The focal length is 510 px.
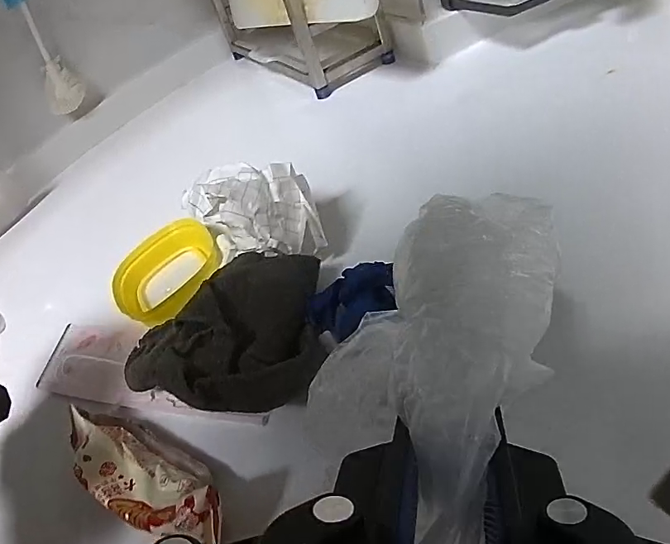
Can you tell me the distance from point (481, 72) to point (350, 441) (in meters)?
0.340

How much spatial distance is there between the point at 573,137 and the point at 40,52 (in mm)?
530

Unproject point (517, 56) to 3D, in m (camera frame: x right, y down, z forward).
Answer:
(0.145, -0.184, 0.381)

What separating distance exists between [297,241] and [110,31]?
16.46 inches

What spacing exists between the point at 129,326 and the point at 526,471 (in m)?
0.277

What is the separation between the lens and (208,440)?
0.753ft

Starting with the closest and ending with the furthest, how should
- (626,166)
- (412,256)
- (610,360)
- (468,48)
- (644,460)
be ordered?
(412,256), (644,460), (610,360), (626,166), (468,48)

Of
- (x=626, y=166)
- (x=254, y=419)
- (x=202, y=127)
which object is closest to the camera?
(x=254, y=419)

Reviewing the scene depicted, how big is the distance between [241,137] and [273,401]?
27.7cm

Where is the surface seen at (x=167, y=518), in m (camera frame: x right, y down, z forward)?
(-0.076, 0.101, 0.190)

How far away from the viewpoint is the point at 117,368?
0.923 ft

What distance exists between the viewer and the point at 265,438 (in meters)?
0.221

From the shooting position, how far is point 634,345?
0.189 meters

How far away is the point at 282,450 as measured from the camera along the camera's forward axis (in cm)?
21.4

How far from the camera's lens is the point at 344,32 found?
0.428 meters

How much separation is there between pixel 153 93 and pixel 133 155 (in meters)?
0.116

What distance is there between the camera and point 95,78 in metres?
0.505

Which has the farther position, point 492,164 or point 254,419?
point 492,164

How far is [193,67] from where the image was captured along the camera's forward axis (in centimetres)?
55.7

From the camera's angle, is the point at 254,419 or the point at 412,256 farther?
the point at 254,419

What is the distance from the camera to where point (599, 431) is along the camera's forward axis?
0.172 metres

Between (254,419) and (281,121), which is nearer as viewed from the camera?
(254,419)

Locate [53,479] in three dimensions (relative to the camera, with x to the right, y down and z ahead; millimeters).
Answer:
(-169, 113, 244)
